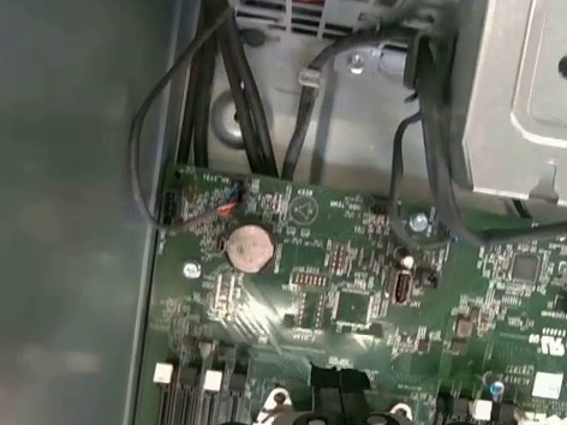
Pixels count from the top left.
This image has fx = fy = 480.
Input: How far apart are the grey metal drive cage at (551, 58) and the board at (348, 295) in real space, point to point?
[A] 8.6 centimeters
[B] 12.8 centimeters
Output: B
Input: does the board at (348, 295) exceed 50 centimeters in distance from the camera
[A] Yes
[B] No
Output: B
Input: How far is the spot at pixel (91, 101) away from the spot at pixel (206, 70)?
[A] 13.4 centimeters
[B] 8.9 centimeters
Output: B
Input: As seen in the photo, which lies farther from the camera: the spot at pixel (91, 101) or the spot at pixel (124, 112)?
[A] the spot at pixel (124, 112)
[B] the spot at pixel (91, 101)
Output: A
Input: quick q: the grey metal drive cage at (551, 58) under 17 centimeters from the cam?
[A] Yes
[B] No
Output: A
Input: is the spot at pixel (206, 70) further away than 35 centimeters from cam
[A] Yes
[B] No
Output: B
